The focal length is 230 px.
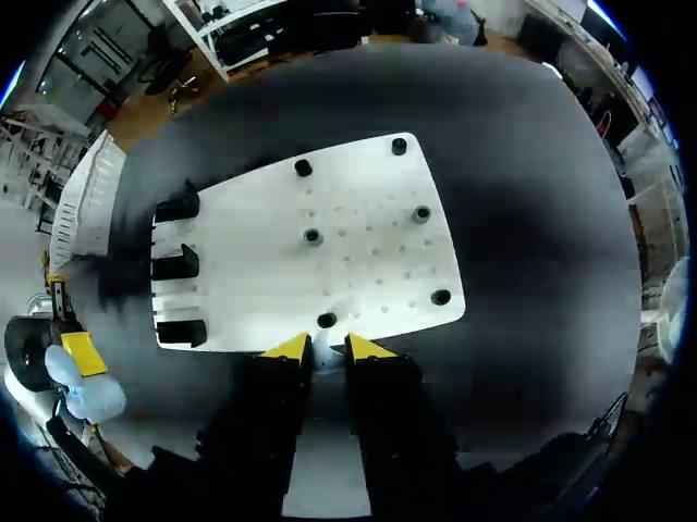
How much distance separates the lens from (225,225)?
0.621ft

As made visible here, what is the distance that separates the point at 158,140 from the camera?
0.853 ft

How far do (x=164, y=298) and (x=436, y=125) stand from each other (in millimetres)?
322

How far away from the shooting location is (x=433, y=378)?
0.14m

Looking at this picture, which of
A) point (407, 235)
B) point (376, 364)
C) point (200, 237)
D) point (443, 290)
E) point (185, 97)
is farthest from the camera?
point (185, 97)

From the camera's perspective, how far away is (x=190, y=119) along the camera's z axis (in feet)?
0.82

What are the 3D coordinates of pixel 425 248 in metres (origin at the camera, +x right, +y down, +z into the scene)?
(0.064, -0.004, 0.158)

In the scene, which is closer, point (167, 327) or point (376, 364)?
point (376, 364)

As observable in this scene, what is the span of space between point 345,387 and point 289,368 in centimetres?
9.8

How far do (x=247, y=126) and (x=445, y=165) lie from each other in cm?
20.9

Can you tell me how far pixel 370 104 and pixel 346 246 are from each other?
0.486 ft

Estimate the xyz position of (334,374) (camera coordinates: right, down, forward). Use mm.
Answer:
(-1, 92, 158)

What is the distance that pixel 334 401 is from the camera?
0.15 meters

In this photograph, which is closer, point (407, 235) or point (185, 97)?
point (407, 235)

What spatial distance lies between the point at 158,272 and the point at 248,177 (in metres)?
0.13

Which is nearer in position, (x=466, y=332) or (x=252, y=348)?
(x=466, y=332)

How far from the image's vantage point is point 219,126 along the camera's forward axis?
0.23 meters

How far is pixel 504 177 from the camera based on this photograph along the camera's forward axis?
160 mm

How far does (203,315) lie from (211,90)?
2091mm

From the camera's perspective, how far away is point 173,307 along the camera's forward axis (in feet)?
0.61

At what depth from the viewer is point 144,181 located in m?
0.25

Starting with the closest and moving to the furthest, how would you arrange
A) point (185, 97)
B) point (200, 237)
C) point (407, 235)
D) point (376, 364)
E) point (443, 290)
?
point (376, 364) → point (443, 290) → point (407, 235) → point (200, 237) → point (185, 97)

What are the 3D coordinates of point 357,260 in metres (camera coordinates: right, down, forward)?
(0.016, 0.005, 0.165)
